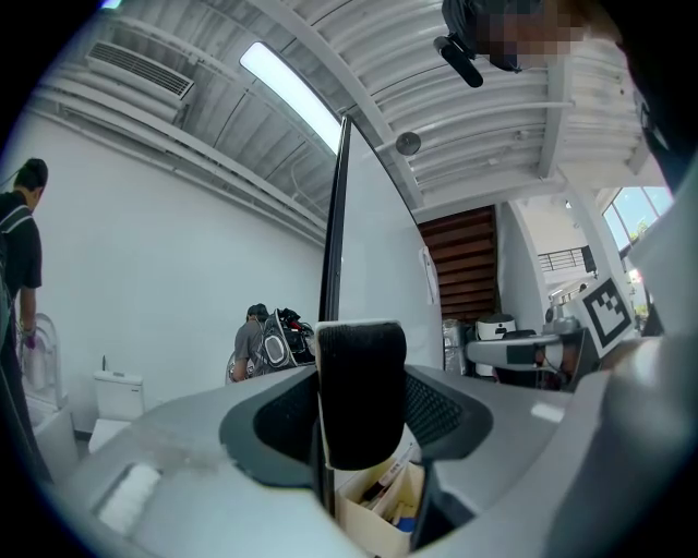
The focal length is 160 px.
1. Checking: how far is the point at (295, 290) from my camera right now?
2104 millimeters
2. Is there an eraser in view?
yes
